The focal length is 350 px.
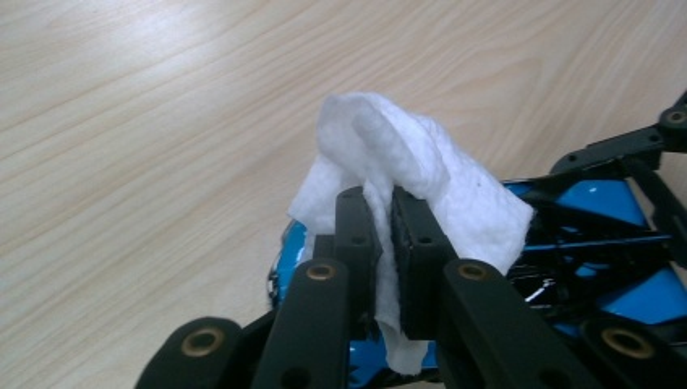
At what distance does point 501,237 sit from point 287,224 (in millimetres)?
82

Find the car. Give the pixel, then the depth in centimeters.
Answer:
(616, 201), 13.3 centimeters

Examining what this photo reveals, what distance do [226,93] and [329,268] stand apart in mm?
132

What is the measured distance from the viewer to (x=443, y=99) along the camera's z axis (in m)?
0.18

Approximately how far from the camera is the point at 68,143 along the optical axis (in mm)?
148

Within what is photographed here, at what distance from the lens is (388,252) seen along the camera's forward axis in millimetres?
87

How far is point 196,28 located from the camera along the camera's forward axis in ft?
0.61

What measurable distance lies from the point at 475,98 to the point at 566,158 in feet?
0.20

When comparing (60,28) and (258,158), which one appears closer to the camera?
(258,158)

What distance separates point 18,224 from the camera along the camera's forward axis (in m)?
0.13

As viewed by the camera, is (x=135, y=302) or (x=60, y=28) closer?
(x=135, y=302)

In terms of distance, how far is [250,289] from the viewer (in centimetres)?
13.0

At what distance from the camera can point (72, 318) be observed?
4.66 inches

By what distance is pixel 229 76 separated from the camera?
174 millimetres

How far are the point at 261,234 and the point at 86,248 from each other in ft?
0.21

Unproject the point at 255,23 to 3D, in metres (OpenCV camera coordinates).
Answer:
(-0.049, -0.095, 0.194)

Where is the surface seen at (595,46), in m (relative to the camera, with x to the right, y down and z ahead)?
(0.160, -0.095, 0.222)

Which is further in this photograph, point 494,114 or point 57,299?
point 494,114

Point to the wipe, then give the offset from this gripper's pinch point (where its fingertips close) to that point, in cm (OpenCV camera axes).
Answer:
(381, 153), offset (0.0, -1.8, -2.1)
